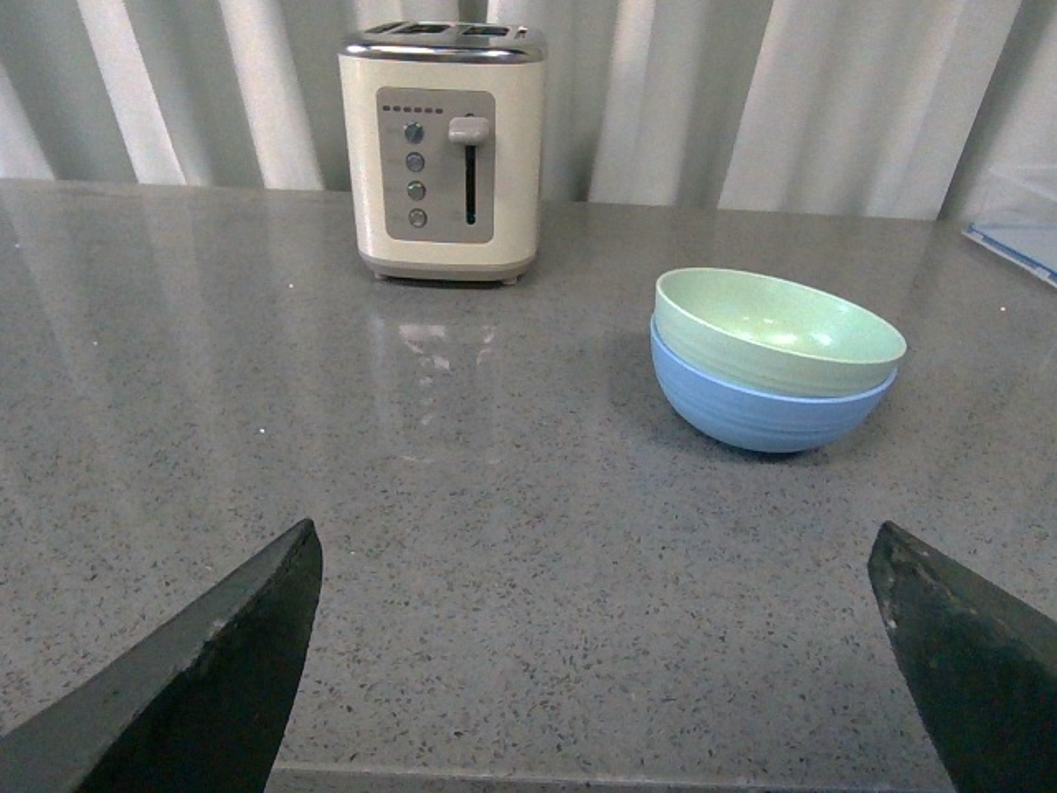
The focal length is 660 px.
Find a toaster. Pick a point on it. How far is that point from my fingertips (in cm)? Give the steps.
Where the fingertips would meet: at (585, 545), depth ≈ 10.2 cm
Toaster: at (441, 98), depth ≈ 46.7 cm
Ahead = object depth - fingertip depth = 46.7 - 10.2 = 36.5 cm
Right of the fingertips ≈ -7.0 cm
Down from the fingertips ≈ -24.0 cm
Distance = √(ahead² + right² + down²) = √(36.5² + (-7.0)² + (-24.0)²) = 44.2 cm
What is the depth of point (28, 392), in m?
0.406
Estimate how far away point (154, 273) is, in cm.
57.8
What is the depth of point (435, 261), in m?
0.535
